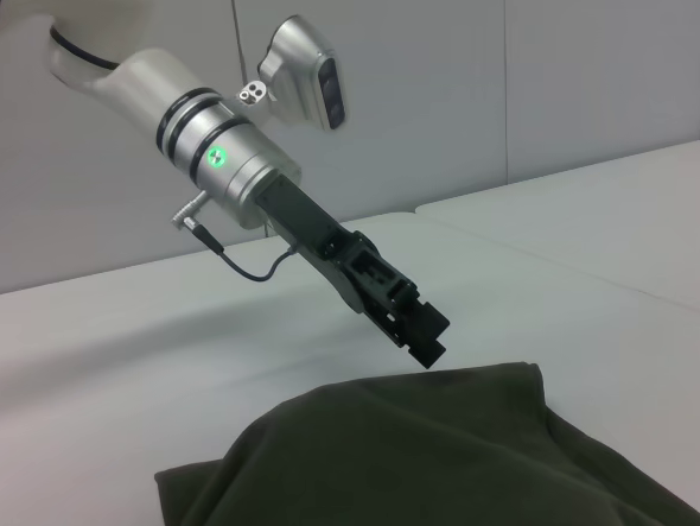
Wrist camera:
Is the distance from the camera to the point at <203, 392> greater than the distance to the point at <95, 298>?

no

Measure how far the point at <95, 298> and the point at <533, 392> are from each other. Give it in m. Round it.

0.52

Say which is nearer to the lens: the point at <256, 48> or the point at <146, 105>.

point at <146, 105>

